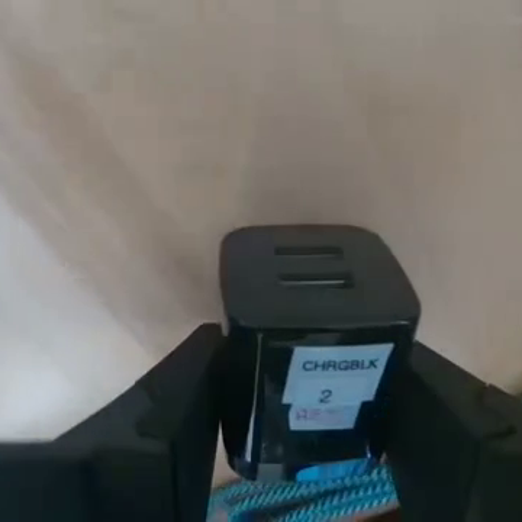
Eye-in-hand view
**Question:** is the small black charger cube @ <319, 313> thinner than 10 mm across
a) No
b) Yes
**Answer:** a)

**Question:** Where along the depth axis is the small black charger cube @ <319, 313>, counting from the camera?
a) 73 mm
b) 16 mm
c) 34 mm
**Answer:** a)

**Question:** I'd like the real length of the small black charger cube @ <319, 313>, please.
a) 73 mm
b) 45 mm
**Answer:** b)

